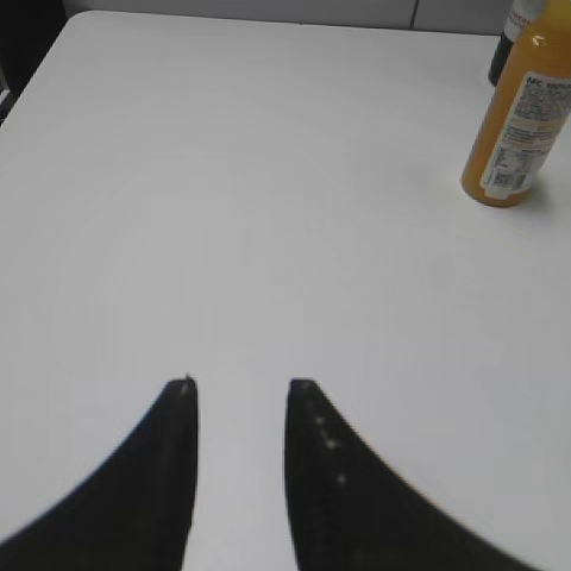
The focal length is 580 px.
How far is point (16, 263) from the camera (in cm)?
46.7
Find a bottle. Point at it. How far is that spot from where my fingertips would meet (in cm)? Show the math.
Where the fingertips would meet: pixel (241, 426), depth ≈ 12.0 cm
Bottle: pixel (556, 52), depth ≈ 38.4 cm
Forward = object depth − fingertip depth = 38.4 − 12.0 = 26.4 cm
Right of the fingertips ≈ 21.0 cm
Down from the fingertips ≈ -17.3 cm
Straight-line distance = √(forward² + right² + down²) = √(26.4² + 21.0² + (-17.3)²) = 37.9 cm
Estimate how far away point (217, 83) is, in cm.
62.0
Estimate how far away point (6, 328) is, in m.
0.426
